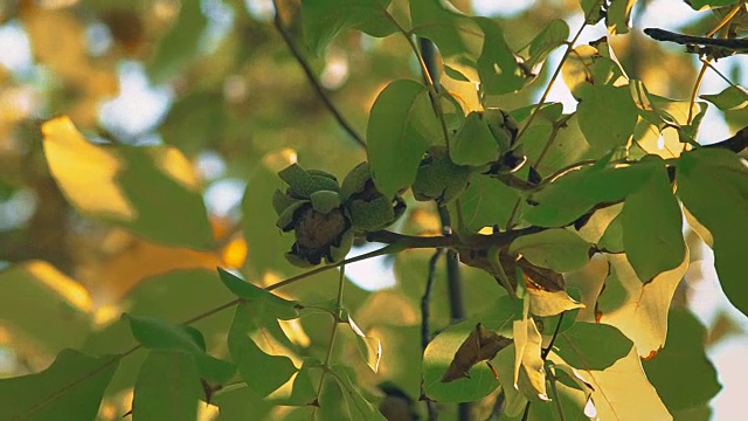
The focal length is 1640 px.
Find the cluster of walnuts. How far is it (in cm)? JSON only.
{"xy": [368, 205], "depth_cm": 83.4}
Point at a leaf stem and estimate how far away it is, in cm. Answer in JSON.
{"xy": [424, 75], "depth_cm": 83.0}
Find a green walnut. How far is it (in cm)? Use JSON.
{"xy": [313, 216], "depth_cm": 83.5}
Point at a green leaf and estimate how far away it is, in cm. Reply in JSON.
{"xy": [130, 186], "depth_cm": 99.9}
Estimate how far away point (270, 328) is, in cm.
84.0
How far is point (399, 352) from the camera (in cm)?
107.9
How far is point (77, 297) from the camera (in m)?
1.056
